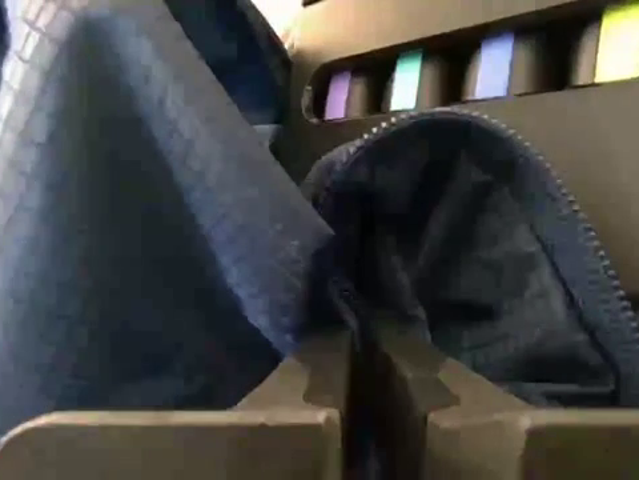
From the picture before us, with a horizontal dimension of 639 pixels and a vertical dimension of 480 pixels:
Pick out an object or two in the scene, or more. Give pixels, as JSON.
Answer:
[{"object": "navy fabric", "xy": [112, 240]}]

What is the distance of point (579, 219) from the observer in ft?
0.32

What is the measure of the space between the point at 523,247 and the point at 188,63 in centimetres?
8.9

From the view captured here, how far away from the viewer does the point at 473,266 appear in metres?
0.11

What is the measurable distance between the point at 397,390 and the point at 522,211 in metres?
0.06

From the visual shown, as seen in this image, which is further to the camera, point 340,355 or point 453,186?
point 453,186

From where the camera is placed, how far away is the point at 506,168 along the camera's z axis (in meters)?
0.10

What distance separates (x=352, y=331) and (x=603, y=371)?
0.06 metres

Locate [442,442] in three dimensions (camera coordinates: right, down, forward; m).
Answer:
(0.016, 0.025, 0.054)

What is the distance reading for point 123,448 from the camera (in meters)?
0.03

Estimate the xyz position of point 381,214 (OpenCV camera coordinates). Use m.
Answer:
(0.016, -0.007, 0.115)

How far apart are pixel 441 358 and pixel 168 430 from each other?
5.3cm

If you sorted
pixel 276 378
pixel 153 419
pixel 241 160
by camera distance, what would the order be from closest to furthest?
pixel 153 419 < pixel 276 378 < pixel 241 160

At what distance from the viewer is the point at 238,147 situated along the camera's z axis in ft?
0.31

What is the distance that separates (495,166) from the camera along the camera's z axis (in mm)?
105

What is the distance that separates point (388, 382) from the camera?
0.251ft

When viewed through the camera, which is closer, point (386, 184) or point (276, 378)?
point (276, 378)

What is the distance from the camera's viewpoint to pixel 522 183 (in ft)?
0.34
